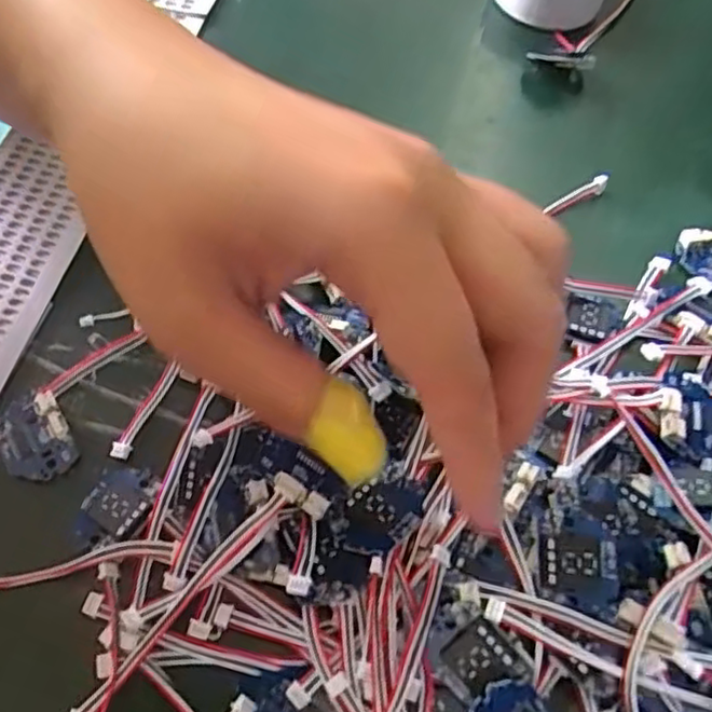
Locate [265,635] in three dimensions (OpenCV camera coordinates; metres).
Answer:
(-0.026, 0.082, 0.210)

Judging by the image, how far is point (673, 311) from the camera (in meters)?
0.27

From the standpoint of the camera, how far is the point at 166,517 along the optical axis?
22.0 centimetres

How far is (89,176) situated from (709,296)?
0.23 metres

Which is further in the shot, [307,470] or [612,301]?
[612,301]

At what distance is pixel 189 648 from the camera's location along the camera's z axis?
20.7 centimetres

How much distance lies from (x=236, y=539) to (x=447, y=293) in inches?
4.29

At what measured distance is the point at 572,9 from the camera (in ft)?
1.17

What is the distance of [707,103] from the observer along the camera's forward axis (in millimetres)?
340

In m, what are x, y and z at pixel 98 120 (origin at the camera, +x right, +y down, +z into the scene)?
(-0.057, -0.052, 0.156)

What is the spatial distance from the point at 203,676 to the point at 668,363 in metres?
0.18

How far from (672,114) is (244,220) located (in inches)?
10.54

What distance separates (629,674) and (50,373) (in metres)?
0.20

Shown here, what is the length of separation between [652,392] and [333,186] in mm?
151

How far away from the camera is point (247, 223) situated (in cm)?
14.5

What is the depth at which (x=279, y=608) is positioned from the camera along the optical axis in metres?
0.21

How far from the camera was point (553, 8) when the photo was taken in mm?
351

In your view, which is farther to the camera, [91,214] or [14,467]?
[14,467]

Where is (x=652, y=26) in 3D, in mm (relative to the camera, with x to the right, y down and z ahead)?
(149, -167, 374)

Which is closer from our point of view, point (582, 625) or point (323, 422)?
point (323, 422)

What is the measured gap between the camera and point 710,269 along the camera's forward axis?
0.29 metres

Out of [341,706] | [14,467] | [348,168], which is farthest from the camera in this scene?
[14,467]

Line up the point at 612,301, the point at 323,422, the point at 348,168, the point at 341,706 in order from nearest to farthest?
1. the point at 348,168
2. the point at 323,422
3. the point at 341,706
4. the point at 612,301
